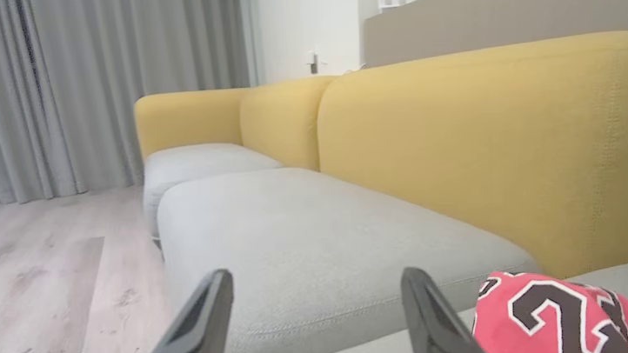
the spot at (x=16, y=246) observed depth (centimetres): 200
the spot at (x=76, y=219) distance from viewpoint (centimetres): 243
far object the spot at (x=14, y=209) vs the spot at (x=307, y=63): spot at (x=14, y=209)
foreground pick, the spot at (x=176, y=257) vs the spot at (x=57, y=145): spot at (x=176, y=257)
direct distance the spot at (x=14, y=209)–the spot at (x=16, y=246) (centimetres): 102
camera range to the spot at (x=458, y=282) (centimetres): 61
